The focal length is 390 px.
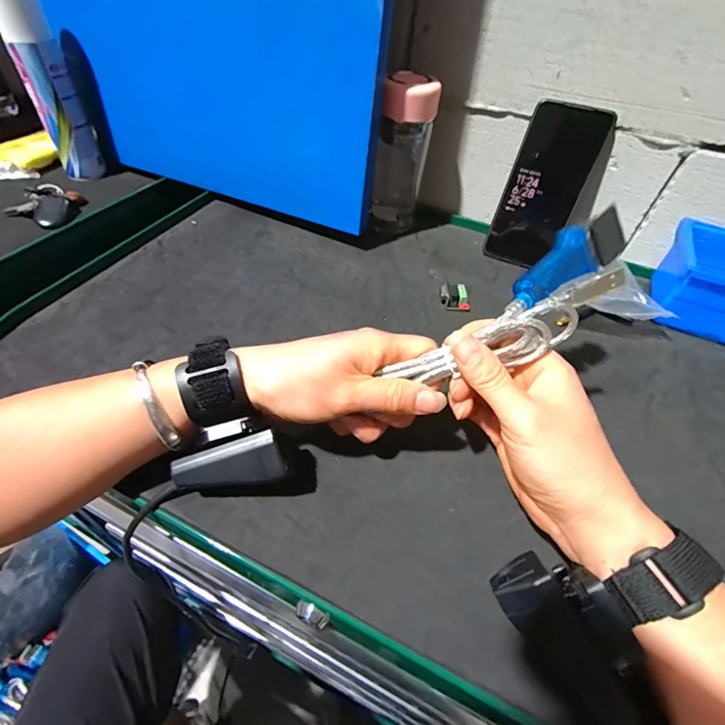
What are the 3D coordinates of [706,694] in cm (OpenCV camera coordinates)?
(14.2, 13.8, 17.3)

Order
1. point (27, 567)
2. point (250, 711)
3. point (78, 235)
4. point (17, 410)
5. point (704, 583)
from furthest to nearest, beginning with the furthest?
point (250, 711)
point (27, 567)
point (78, 235)
point (17, 410)
point (704, 583)

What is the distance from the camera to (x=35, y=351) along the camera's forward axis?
0.32 m

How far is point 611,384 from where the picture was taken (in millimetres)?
365

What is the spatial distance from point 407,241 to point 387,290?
0.10 metres

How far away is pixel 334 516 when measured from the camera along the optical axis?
0.843ft

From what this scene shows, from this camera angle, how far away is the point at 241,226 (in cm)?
48.8

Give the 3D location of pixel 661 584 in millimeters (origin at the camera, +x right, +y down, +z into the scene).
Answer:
(136, 101, 188)

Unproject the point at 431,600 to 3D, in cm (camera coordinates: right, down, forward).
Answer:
(3.9, 13.8, 23.2)

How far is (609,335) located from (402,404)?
28.7 centimetres

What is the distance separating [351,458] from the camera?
0.954 feet

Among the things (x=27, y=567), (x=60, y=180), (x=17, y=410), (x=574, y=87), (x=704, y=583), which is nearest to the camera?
(x=704, y=583)

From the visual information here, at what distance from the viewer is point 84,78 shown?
1.612 ft

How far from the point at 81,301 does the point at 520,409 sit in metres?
0.40

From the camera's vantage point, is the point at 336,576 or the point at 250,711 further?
the point at 250,711

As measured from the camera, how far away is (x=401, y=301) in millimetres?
420

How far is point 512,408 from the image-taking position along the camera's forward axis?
0.702 ft

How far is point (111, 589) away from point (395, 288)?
1.726 ft

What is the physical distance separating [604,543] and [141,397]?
25.9cm

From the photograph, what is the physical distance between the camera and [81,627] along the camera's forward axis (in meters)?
0.47

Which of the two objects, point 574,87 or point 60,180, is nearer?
point 574,87

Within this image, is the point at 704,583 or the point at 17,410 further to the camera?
the point at 17,410

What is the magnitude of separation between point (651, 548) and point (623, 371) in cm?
22.8
